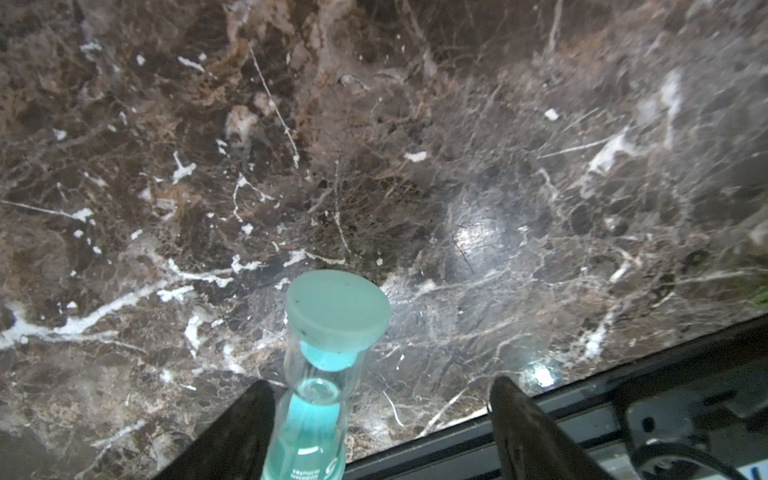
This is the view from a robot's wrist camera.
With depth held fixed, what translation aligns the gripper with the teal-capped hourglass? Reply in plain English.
Aligning the claw with the teal-capped hourglass in the end effector's frame takes 18 millimetres left and 19 millimetres up.
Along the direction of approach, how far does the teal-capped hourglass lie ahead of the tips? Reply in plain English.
The approach-axis offset between the TCP and the teal-capped hourglass is 20 millimetres.
